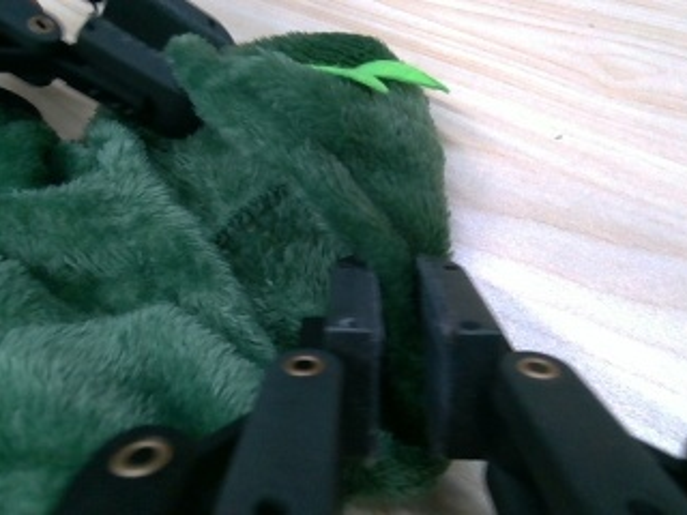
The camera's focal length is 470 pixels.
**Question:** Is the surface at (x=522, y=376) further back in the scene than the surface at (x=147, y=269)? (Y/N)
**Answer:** N

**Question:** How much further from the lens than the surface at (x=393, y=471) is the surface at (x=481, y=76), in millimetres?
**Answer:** around 74 mm

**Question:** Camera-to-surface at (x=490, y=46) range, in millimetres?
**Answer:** around 161 mm

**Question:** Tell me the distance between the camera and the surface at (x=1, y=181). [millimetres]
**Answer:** around 110 mm

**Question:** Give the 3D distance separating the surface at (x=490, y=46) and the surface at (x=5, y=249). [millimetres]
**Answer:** around 154 mm

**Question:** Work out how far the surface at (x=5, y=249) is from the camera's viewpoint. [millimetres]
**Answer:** around 95 mm

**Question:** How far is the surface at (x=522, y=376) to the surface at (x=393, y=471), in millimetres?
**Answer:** around 32 mm

